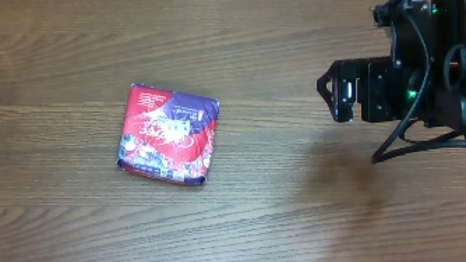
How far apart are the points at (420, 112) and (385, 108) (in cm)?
4.6
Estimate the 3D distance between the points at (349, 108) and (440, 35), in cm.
13.4
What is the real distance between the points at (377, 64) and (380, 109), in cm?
4.7
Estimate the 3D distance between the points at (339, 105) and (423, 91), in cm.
8.8
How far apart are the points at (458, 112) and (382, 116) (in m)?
0.155
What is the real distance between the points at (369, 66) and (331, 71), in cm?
4.4
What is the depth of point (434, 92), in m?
0.597
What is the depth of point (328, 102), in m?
0.713
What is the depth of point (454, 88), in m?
0.531
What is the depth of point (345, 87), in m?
0.672
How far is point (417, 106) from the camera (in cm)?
62.5
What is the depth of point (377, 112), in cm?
66.4
